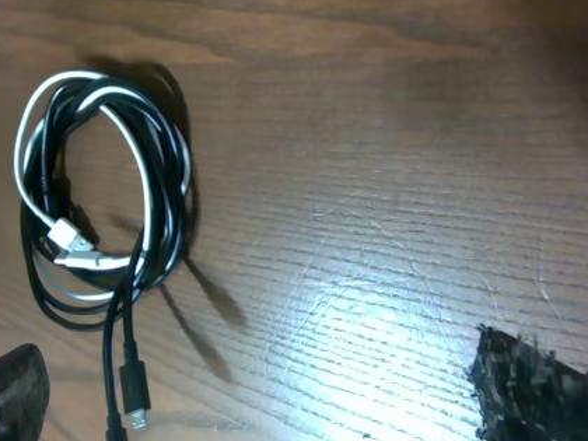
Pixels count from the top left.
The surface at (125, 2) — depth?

22.5 centimetres

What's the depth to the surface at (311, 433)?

21.5 centimetres

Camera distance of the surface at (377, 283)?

19.2 centimetres

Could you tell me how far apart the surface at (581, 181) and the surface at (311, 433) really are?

15.3 centimetres

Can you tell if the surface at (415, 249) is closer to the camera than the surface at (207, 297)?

yes

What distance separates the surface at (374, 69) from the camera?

18.0 centimetres

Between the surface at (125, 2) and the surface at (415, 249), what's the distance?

18.7 centimetres

